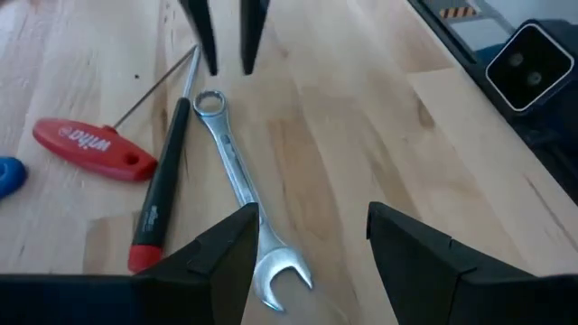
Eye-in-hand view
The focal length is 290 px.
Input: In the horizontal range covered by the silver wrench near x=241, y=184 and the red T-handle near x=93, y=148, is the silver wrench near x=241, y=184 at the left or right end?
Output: right
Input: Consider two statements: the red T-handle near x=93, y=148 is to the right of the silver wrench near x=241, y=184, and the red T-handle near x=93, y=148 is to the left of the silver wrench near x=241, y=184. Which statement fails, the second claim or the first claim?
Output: the first claim
